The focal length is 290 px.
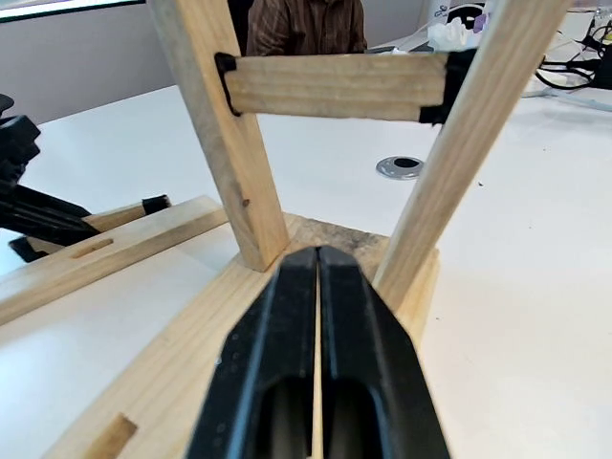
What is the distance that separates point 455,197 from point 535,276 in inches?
5.54

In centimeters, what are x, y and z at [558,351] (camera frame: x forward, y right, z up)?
(16.3, 14.0, -6.1)

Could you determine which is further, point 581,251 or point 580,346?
point 581,251

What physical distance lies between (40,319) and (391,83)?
11.73 inches

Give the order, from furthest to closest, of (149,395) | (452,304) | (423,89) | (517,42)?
(452,304)
(149,395)
(423,89)
(517,42)

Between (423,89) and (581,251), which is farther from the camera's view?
(581,251)

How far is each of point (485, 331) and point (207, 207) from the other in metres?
0.26

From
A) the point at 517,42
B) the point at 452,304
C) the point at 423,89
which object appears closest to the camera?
the point at 517,42

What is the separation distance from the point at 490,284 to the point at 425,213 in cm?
11.8

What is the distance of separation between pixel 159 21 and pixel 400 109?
4.39 inches

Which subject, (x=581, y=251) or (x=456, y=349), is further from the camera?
(x=581, y=251)

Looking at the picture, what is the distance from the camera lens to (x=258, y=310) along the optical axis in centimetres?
6.7

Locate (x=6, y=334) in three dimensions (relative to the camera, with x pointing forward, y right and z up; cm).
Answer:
(22.1, -23.6, -7.0)

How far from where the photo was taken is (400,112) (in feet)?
0.40

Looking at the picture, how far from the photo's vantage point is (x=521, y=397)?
0.15 metres

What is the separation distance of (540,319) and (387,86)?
168mm

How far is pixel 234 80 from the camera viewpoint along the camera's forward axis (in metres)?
0.14

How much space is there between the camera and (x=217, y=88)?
14.1 cm

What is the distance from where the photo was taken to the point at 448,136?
107mm

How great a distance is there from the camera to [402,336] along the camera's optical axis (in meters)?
0.06

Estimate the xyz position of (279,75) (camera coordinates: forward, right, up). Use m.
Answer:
(0.136, -0.014, 0.079)

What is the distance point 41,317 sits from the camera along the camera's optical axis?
0.752ft

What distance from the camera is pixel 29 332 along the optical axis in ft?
0.72
